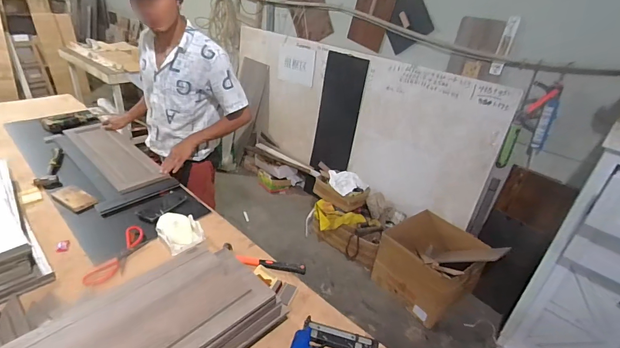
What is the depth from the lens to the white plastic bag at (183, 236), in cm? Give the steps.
Edge pixels: (161, 240), (198, 221)
Actual size parallel to the image plane ≈ 13.1 cm
Size in the image = √((198 - 161)² + (240 - 221)²) = 42 px
Focal length ≈ 330 px
Depth = focal length · actual size / size in the image = 330 · 13.1 / 42 = 102.9 cm
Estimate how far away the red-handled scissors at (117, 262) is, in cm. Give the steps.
Edge pixels: (84, 285), (143, 230)
Actual size parallel to the image plane ≈ 23.9 cm
Size in the image = √((143 - 84)² + (285 - 230)²) = 81 px
Depth = focal length · actual size / size in the image = 330 · 23.9 / 81 = 97.4 cm
